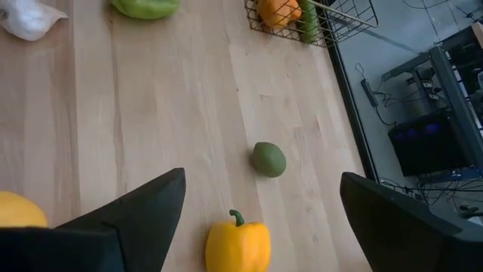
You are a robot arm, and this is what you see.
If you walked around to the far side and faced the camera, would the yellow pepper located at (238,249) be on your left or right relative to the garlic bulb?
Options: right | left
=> left
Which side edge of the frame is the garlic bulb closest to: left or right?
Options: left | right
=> left
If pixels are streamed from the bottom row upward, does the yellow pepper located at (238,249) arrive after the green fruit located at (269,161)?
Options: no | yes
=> no
